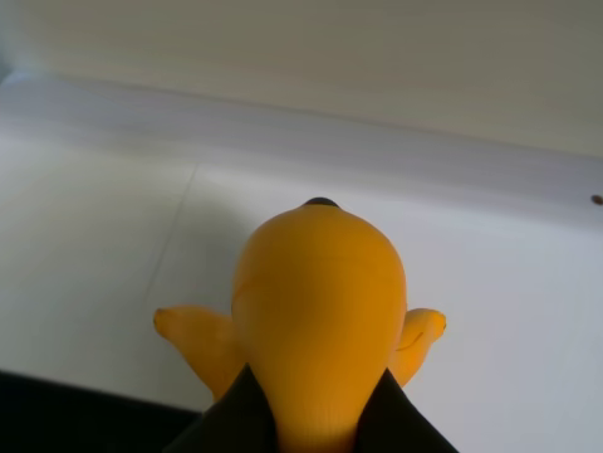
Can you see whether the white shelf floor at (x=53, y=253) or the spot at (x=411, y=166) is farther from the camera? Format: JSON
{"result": "spot at (x=411, y=166)"}
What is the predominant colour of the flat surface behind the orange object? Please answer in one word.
White
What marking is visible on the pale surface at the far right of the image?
A small dark spot
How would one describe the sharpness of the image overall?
Soft and slightly blurry
